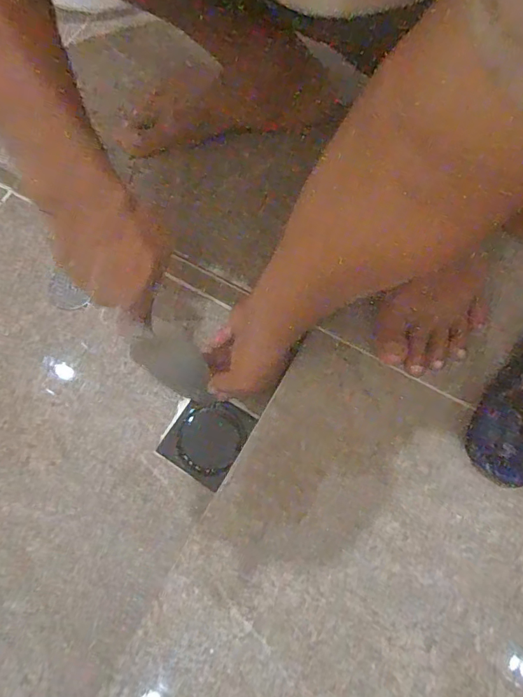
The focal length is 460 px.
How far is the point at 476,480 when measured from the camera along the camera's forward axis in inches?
17.58

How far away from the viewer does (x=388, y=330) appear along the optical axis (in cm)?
47.5

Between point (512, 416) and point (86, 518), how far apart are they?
0.467 meters

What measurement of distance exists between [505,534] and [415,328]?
210mm

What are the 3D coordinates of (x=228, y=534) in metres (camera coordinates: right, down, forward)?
(-0.031, 0.176, 0.435)

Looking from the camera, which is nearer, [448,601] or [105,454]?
[448,601]

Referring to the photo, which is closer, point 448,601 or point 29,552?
point 448,601

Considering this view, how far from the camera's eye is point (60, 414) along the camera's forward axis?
1.866ft

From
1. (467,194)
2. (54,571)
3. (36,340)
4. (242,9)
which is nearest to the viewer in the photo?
(242,9)

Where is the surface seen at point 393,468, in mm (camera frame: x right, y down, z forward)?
(130, 118, 452)

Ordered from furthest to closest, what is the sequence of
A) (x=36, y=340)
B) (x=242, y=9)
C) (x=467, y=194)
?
(x=36, y=340) → (x=467, y=194) → (x=242, y=9)

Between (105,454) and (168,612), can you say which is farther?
(105,454)

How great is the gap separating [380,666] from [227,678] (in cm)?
13.4

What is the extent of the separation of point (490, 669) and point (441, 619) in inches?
2.11

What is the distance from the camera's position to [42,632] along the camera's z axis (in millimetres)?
496

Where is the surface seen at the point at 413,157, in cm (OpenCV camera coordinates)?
(14.2, -17.9, 43.2)

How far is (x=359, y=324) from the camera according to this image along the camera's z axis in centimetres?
47.8

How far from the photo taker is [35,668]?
0.486 meters

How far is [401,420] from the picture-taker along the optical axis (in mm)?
465

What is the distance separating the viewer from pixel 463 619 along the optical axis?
1.341 ft

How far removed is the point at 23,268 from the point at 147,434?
294 millimetres

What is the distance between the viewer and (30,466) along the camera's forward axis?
55.1cm

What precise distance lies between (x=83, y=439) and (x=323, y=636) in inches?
13.51
